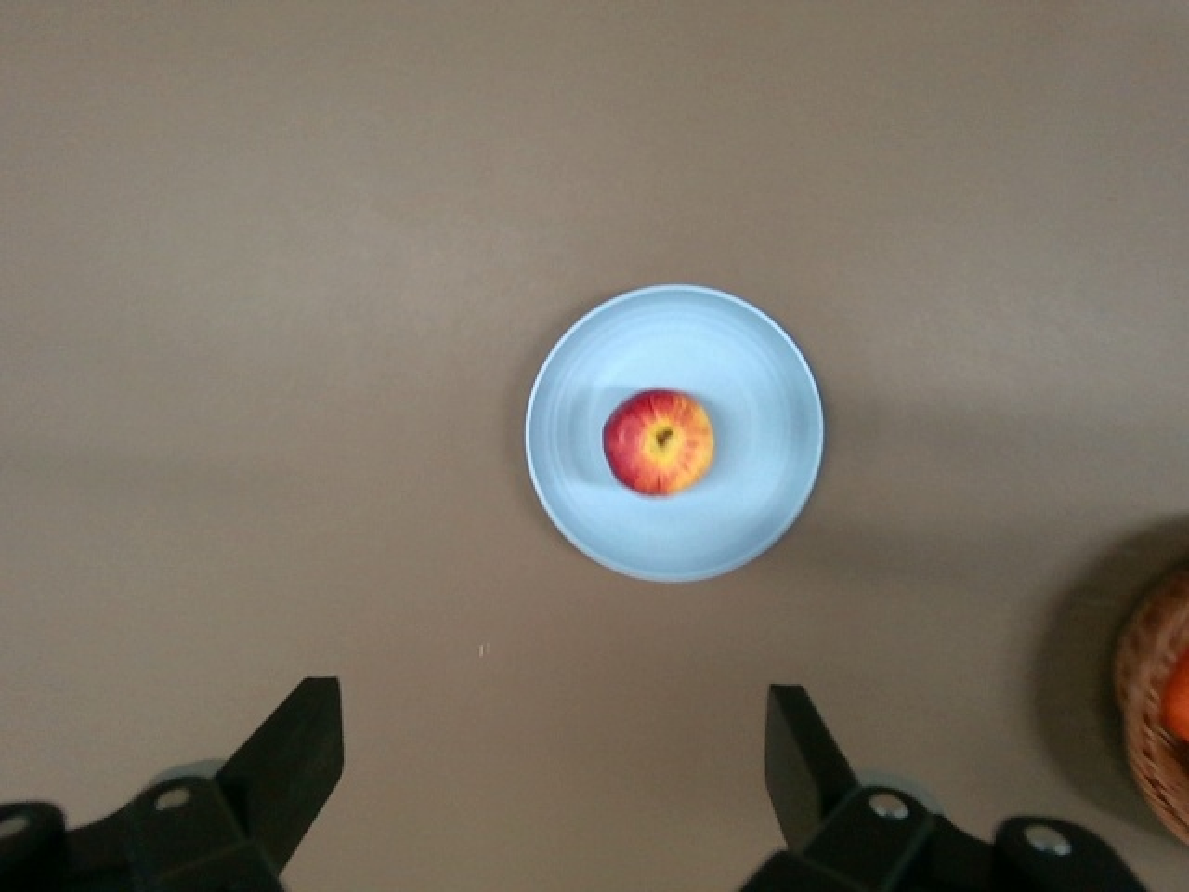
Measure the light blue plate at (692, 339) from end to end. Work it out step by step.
True span ≈ 19.8 cm
Endpoints: (526, 432), (822, 432)
Span in the image = 822 − 526 = 296 px
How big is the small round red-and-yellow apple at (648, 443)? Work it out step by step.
True span ≈ 6.8 cm
Endpoints: (604, 443), (714, 443)
Span in the image = 714 − 604 = 110 px
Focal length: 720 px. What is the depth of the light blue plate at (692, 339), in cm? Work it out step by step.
Distance = focal length × true span / span in the image = 720 × 19.8 / 296 = 48.2 cm
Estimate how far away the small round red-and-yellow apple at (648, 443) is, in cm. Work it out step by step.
Distance = focal length × true span / span in the image = 720 × 6.8 / 110 = 44.5 cm
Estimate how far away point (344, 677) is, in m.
0.543
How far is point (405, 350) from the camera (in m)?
0.504
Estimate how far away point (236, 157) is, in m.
0.486
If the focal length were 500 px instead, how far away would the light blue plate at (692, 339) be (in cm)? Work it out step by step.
Distance = focal length × true span / span in the image = 500 × 19.8 / 296 = 33.4 cm
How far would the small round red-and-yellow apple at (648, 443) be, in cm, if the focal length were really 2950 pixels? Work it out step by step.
Distance = focal length × true span / span in the image = 2950 × 6.8 / 110 = 182.4 cm
